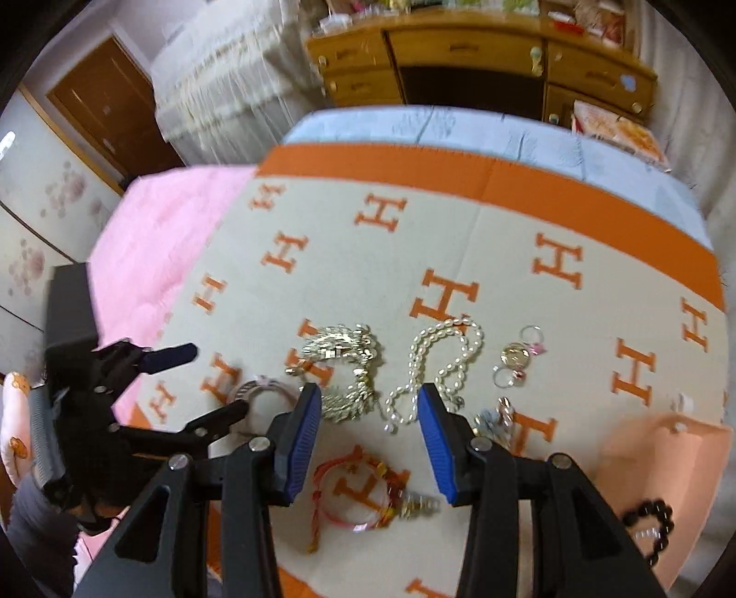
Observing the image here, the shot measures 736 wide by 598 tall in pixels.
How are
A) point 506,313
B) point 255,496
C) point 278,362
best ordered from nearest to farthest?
point 255,496 < point 506,313 < point 278,362

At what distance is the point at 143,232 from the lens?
763mm

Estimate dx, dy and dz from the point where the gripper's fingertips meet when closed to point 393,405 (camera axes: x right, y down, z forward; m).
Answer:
(0.017, 0.027, 0.065)

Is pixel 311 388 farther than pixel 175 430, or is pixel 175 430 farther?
pixel 175 430

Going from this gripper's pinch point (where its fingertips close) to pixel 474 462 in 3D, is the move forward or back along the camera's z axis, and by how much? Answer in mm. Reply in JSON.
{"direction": "back", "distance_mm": 54}

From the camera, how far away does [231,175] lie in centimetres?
65.6

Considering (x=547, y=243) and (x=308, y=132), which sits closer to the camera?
(x=547, y=243)

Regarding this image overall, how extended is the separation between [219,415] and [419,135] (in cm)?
36.8

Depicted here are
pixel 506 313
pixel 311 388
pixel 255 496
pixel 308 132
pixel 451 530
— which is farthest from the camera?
pixel 308 132

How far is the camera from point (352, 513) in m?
0.170

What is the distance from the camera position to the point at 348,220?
272mm

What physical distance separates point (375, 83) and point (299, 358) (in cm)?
104.9

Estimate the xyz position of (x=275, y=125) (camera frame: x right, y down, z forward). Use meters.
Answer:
(-0.440, -0.901, 1.047)

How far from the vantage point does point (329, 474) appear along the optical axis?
0.186 metres

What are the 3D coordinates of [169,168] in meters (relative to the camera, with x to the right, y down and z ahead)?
(-2.112, -1.573, 2.104)

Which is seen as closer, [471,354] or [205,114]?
[471,354]

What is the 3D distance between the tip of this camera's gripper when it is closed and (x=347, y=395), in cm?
8.2

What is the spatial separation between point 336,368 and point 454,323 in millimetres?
97

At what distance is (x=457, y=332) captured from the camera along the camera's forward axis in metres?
0.199

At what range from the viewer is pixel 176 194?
2.466 feet

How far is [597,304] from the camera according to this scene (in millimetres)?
171

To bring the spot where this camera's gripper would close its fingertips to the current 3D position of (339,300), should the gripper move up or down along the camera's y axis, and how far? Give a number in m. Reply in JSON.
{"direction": "up", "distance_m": 0.050}

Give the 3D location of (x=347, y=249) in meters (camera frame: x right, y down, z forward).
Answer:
(-0.020, -0.064, 0.259)

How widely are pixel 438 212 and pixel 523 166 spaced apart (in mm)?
122

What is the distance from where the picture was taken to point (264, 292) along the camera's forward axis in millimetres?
270

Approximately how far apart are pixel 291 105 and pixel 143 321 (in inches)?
39.57

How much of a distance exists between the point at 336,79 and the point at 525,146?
97.0 centimetres
